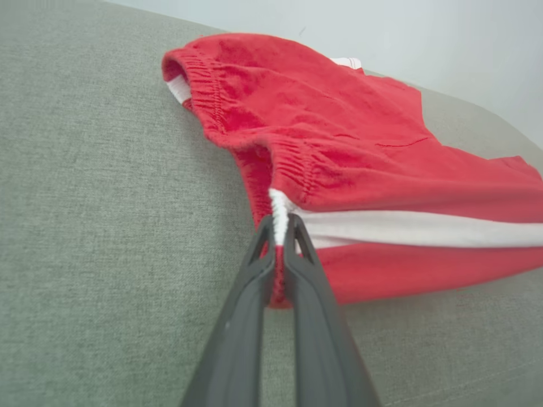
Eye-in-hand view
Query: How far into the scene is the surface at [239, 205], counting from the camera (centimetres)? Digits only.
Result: 17.3
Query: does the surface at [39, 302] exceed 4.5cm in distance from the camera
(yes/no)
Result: yes
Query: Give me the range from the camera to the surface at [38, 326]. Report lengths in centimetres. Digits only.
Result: 10.7
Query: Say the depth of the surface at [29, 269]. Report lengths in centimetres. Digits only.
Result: 11.8
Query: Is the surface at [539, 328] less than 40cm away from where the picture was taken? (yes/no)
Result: yes
